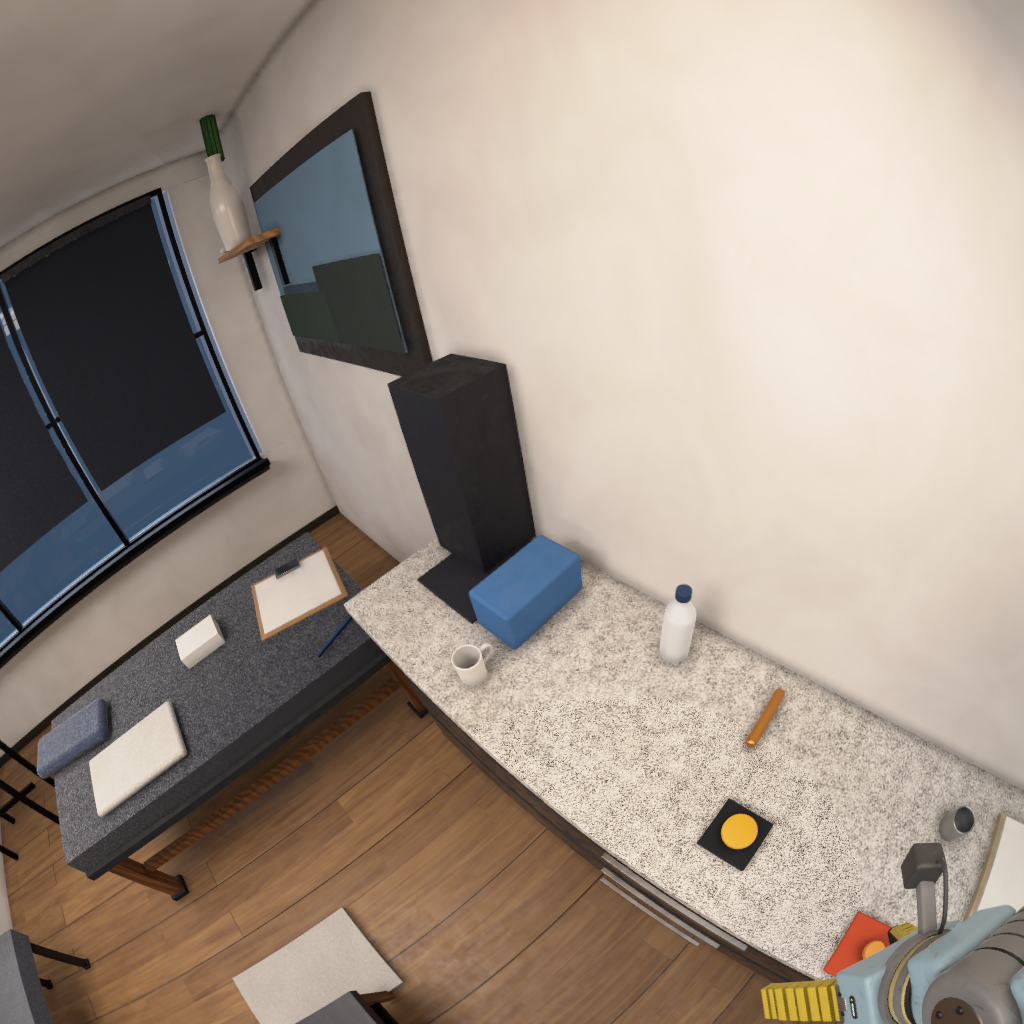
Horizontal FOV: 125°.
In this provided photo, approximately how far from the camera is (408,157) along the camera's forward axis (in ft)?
2.881

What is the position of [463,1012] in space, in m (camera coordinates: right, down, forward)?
(-0.163, 1.681, 0.916)

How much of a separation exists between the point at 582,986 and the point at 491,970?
1.029 ft

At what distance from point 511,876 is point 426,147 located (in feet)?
7.249

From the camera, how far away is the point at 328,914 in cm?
122.7

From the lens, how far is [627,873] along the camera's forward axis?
76.7 cm

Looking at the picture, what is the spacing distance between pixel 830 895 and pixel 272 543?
339.3 centimetres

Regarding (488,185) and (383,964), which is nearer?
(488,185)

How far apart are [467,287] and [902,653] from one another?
1.226m

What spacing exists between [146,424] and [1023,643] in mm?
3418

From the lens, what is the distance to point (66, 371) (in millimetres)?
1588

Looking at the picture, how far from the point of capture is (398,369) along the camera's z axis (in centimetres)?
141.4

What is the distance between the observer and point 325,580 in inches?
69.20

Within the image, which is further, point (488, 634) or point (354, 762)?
point (354, 762)

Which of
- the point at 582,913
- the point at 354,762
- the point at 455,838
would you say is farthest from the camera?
the point at 354,762

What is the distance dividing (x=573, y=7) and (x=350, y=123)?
28.81 inches

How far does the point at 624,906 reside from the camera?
1178 millimetres

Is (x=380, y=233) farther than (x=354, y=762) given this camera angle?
No

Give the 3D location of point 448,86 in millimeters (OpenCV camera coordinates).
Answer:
(-131, -876, 676)

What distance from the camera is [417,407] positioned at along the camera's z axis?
106.3 cm

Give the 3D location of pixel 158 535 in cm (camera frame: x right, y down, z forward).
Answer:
(-206.0, 13.7, 218.6)

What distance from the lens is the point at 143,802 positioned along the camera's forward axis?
101.5cm

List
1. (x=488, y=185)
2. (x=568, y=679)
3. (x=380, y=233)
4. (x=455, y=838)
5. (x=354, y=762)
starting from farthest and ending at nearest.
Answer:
1. (x=354, y=762)
2. (x=455, y=838)
3. (x=380, y=233)
4. (x=568, y=679)
5. (x=488, y=185)
